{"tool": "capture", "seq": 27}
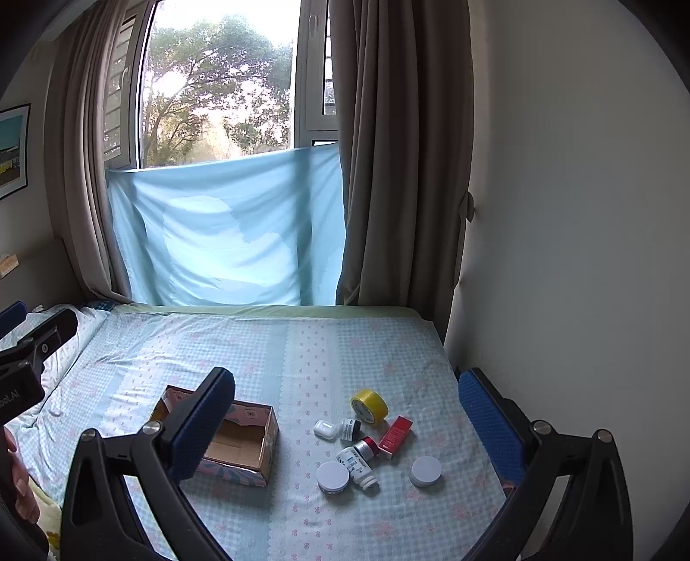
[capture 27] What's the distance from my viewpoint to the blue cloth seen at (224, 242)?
It's roughly 116.4 cm from the lens.
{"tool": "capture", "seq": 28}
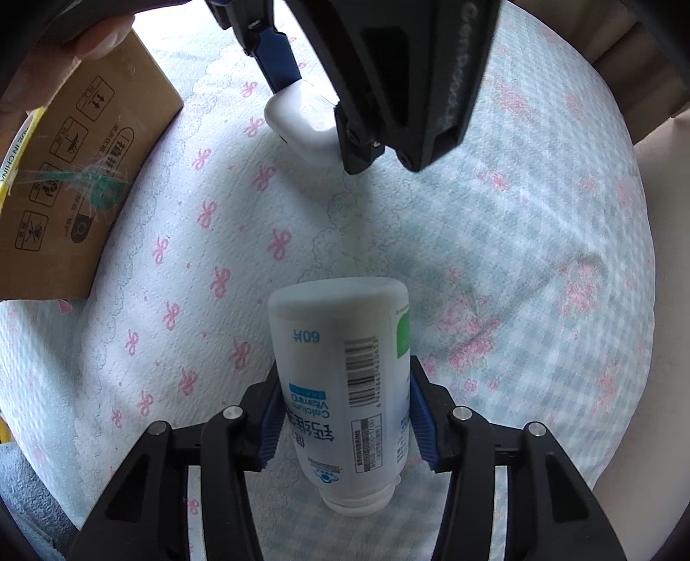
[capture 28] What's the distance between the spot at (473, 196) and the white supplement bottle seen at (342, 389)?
Roughly 12.7 cm in a straight line.
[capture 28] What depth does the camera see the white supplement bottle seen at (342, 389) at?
The white supplement bottle seen at (342, 389) sits about 7.9 cm away.
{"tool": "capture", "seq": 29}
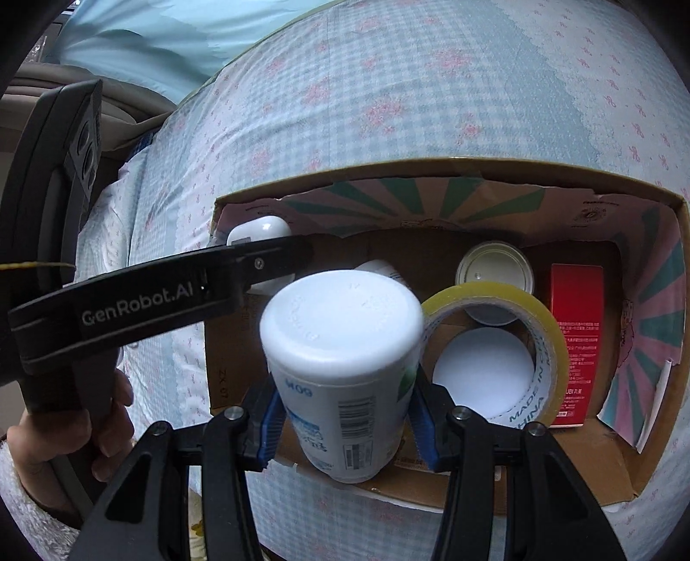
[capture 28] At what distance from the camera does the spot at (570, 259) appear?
I'd estimate 13.4 cm.
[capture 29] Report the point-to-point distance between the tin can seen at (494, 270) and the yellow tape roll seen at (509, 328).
About 3.9 cm.
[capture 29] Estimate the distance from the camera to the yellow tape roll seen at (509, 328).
It's about 14.6 cm away.
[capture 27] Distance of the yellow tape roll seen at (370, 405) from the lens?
I'd say 59.2 cm.
